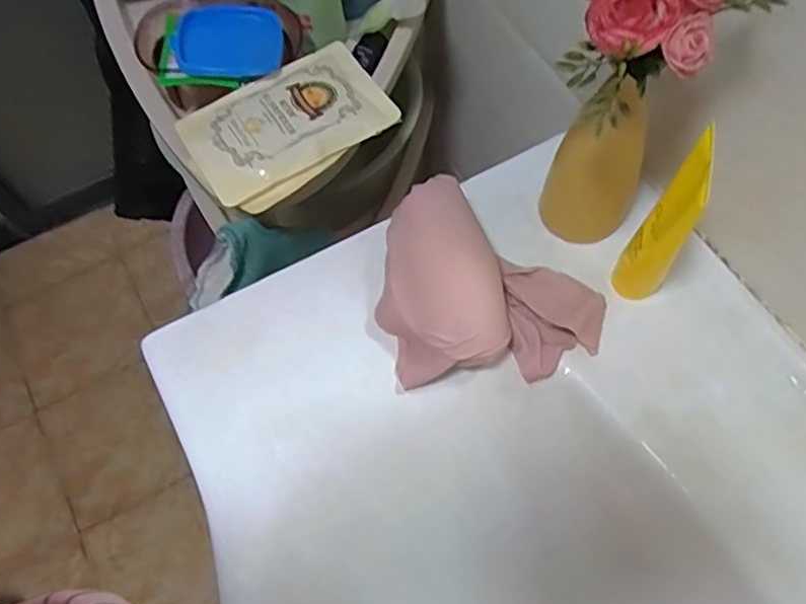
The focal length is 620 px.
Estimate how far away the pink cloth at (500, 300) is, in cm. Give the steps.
Opposite edges: (375, 307), (606, 307)
Real span ≈ 18.4 cm
Apparent span = 606 − 375 = 231 px
Depth = focal length × real span / apparent span = 620 × 18.4 / 231 = 49.4 cm
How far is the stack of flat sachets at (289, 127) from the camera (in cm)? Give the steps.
Opposite edges: (198, 179), (381, 88)
Real span ≈ 18.2 cm
Apparent span = √((381 − 198)² + (179 − 88)²) = 204 px
Depth = focal length × real span / apparent span = 620 × 18.2 / 204 = 55.3 cm
